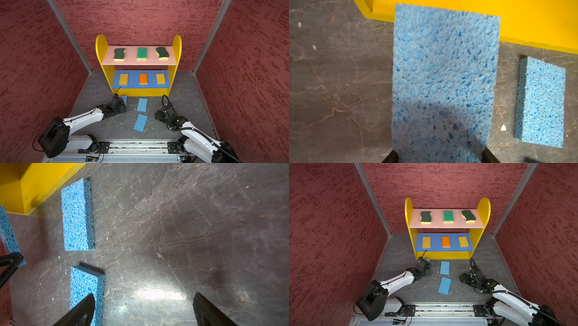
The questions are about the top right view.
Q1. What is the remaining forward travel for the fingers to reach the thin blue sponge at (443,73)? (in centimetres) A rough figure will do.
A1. 1cm in the pointing direction.

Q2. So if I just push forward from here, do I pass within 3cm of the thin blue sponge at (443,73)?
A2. nope

